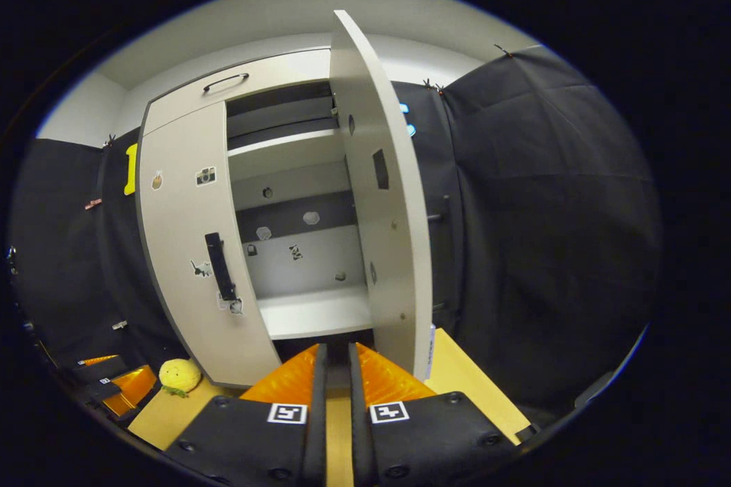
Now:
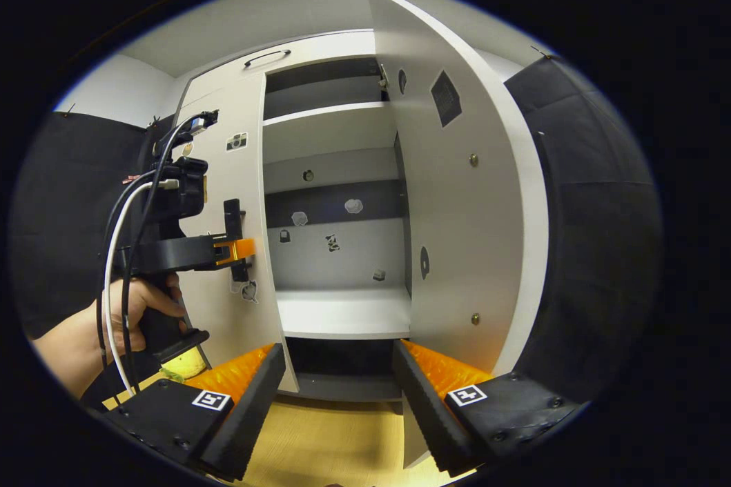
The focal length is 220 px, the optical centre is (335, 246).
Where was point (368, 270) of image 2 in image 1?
[330, 273]
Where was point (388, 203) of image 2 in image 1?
[342, 213]
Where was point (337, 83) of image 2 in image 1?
[291, 105]
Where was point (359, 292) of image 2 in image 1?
[325, 293]
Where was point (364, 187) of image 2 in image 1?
[319, 200]
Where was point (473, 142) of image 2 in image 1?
[394, 213]
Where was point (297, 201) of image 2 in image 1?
[260, 217]
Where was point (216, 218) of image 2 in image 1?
[197, 246]
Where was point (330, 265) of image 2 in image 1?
[296, 272]
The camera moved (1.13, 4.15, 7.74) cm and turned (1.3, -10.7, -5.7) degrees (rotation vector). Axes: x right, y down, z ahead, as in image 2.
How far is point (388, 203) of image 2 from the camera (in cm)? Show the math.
In image 1: (342, 213)
Lens distortion: too large to triangulate
Estimated depth: about 57.5 cm
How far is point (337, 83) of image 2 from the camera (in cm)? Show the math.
In image 1: (291, 105)
Lens distortion: too large to triangulate
Estimated depth: about 40.3 cm
